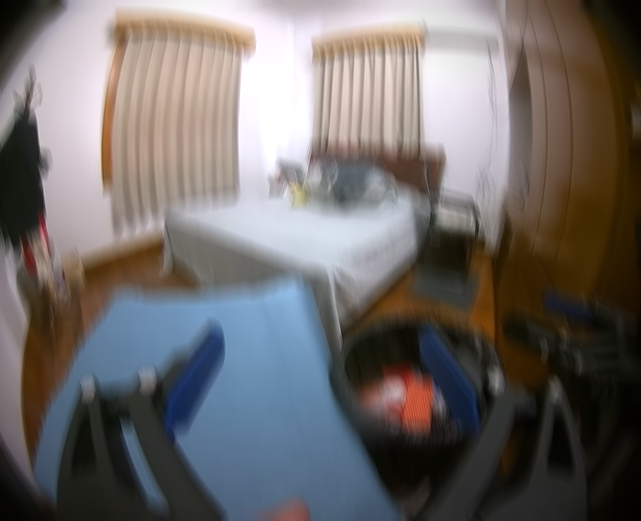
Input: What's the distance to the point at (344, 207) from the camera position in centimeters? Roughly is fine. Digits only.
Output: 195
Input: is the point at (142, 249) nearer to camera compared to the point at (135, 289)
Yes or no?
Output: no
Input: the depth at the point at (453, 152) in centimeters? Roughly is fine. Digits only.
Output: 218
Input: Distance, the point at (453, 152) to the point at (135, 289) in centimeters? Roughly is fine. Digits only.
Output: 329
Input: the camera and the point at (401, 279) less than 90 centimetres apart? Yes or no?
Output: no
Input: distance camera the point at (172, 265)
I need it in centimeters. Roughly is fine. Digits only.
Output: 194
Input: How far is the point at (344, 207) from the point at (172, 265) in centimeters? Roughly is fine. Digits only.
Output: 161
